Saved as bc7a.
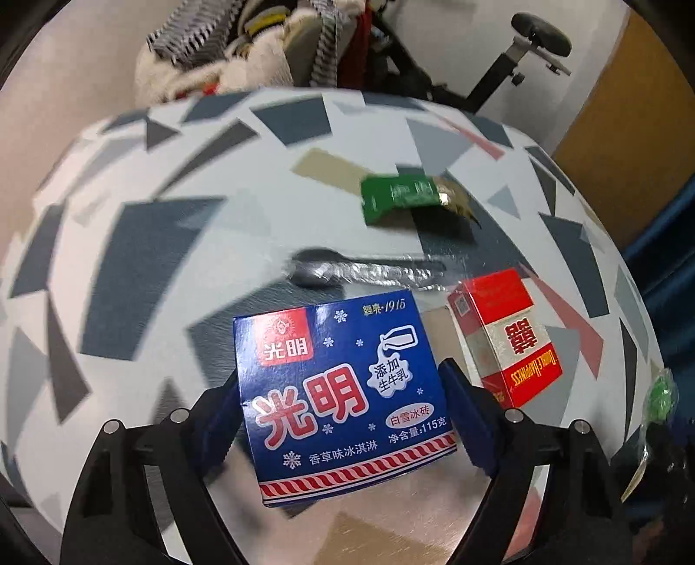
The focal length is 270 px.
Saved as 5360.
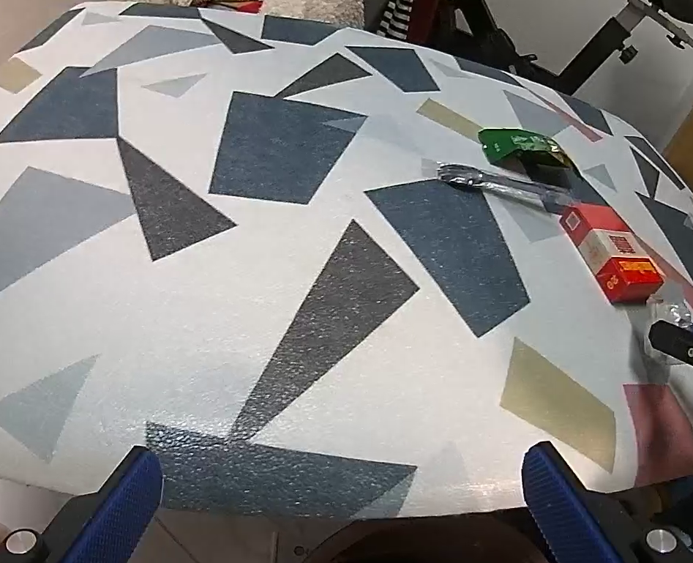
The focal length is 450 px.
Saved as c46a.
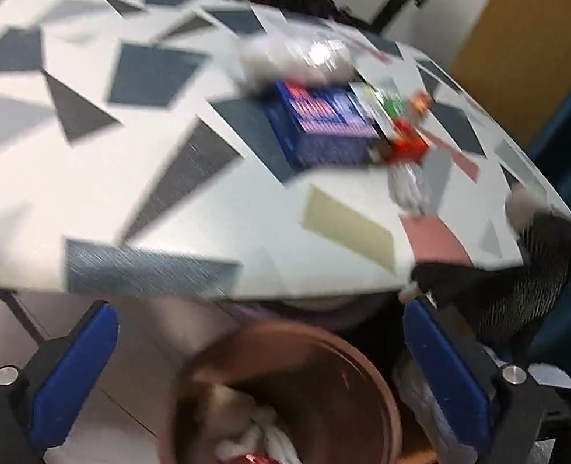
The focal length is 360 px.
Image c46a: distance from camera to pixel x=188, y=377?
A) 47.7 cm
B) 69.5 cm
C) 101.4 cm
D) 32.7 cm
D
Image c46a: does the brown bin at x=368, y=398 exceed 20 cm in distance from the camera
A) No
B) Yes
B
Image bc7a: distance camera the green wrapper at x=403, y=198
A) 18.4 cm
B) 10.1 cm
A
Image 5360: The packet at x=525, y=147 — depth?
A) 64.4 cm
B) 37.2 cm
B
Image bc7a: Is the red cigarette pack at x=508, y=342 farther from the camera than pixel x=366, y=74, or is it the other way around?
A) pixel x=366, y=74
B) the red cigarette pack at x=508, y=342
A
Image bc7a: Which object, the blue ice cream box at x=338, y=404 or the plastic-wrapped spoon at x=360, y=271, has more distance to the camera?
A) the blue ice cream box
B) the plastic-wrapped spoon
B
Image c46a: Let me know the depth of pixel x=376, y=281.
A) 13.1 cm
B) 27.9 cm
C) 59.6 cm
B
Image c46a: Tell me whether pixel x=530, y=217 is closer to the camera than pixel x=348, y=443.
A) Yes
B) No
A
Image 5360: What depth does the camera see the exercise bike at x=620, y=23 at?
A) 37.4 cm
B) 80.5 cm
B
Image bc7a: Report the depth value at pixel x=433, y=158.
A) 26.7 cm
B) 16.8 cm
A
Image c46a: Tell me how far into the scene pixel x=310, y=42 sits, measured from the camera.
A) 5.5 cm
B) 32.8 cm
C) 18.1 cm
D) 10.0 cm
B
